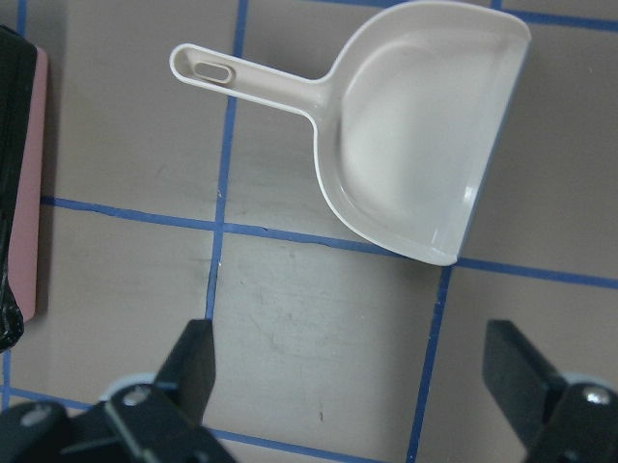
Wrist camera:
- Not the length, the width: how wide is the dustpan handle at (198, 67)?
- 3.1cm
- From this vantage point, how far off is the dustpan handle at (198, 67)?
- 39.4cm
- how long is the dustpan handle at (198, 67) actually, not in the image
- 15.2cm
